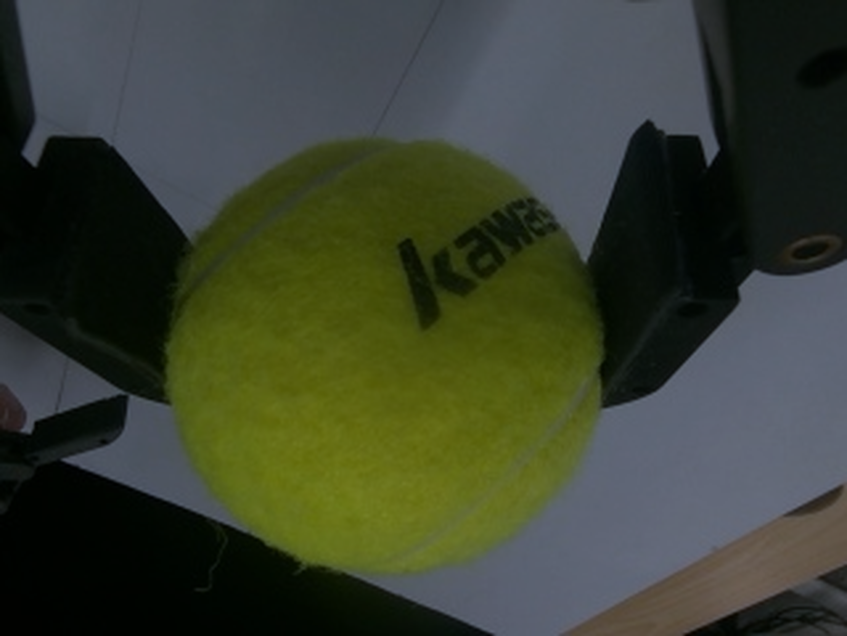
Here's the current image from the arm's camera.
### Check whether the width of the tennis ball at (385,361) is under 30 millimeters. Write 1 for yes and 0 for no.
0

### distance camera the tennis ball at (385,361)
75 millimeters

